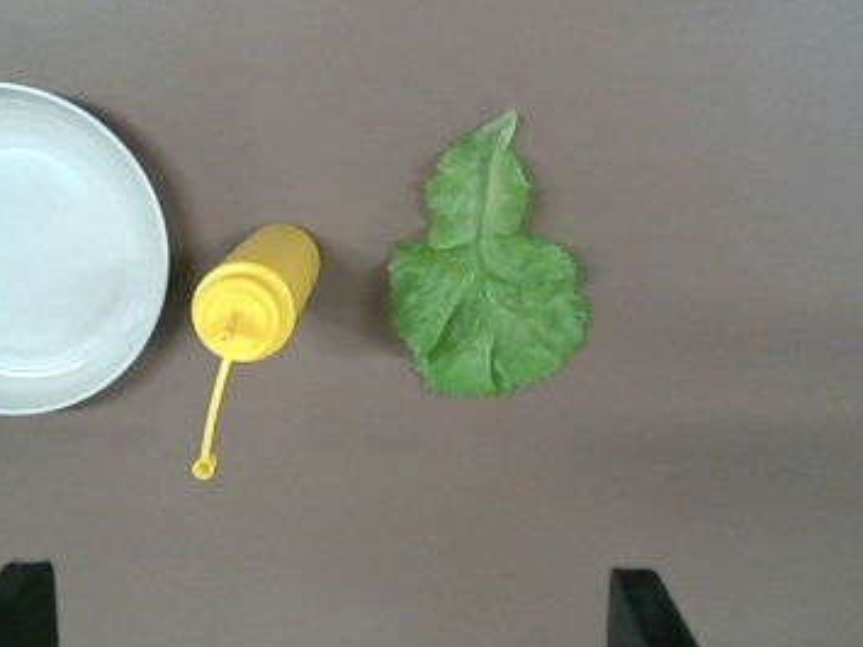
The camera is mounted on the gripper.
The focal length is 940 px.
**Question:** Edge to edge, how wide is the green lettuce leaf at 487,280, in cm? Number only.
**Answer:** 9.7

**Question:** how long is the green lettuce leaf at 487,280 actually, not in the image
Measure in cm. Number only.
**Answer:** 14.0

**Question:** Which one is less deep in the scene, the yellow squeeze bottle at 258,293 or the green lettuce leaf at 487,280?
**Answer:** yellow squeeze bottle

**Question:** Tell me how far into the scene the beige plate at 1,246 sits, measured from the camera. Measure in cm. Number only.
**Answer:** 57.1

